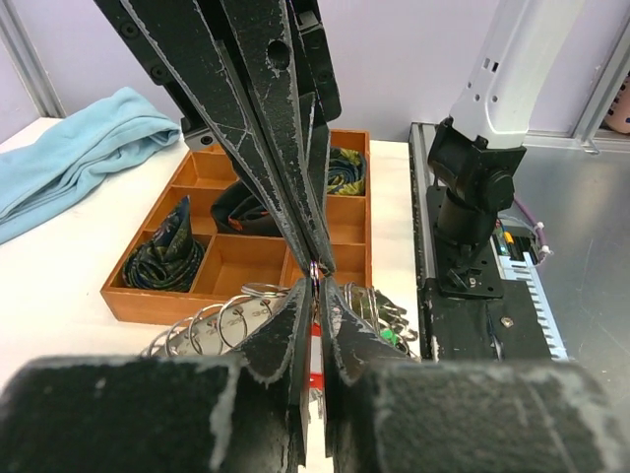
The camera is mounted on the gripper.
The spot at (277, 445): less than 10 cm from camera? Yep
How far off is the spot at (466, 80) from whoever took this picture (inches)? 25.6 in
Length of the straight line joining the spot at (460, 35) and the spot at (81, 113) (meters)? 0.612 m
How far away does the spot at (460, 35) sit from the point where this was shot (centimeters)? 60.6 cm
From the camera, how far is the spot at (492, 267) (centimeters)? 43.8 cm
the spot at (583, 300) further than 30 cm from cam Yep
